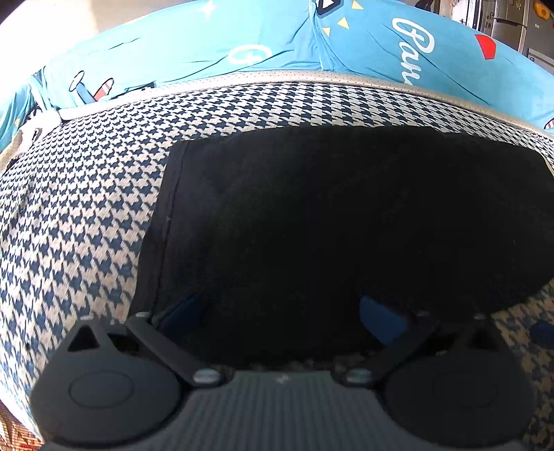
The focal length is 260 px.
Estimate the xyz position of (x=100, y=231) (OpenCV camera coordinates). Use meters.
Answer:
(-0.157, -0.008, 0.181)

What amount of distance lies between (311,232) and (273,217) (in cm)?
2.9

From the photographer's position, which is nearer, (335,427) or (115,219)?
(335,427)

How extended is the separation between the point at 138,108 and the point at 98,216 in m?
0.252

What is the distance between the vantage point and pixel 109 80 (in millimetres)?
399

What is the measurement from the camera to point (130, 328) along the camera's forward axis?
0.077 m

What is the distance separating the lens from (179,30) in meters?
0.349

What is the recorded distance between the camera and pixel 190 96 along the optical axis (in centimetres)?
33.9

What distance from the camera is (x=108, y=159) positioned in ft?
0.829

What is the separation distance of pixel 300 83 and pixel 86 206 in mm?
338

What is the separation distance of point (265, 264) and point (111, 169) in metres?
0.222

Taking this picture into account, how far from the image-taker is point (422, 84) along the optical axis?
1.252 ft

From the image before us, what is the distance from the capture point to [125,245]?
171mm

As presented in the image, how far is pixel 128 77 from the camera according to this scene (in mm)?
400

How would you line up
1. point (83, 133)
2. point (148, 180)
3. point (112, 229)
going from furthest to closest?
point (83, 133) → point (148, 180) → point (112, 229)

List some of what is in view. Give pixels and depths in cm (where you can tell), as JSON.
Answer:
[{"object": "turquoise printed cloth", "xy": [364, 45], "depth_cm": 35.6}, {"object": "black garment", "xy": [329, 226]}]

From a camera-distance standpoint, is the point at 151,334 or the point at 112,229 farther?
the point at 112,229

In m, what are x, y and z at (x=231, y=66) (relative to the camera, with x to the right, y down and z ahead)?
(-0.097, -0.323, 0.395)
